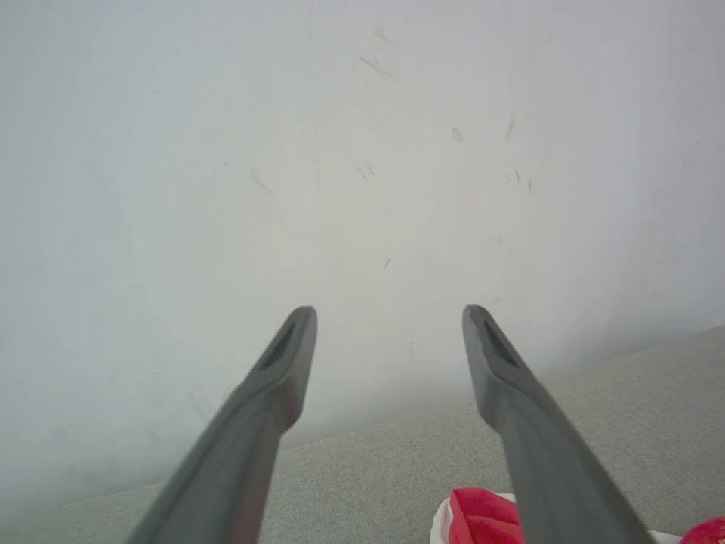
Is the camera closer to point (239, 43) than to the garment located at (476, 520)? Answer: No.
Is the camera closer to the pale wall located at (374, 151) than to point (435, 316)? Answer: Yes.
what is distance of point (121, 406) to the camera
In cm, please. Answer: 45.2cm.
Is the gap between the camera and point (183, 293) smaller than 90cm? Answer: Yes.
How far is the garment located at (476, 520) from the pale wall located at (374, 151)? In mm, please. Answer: 336mm.
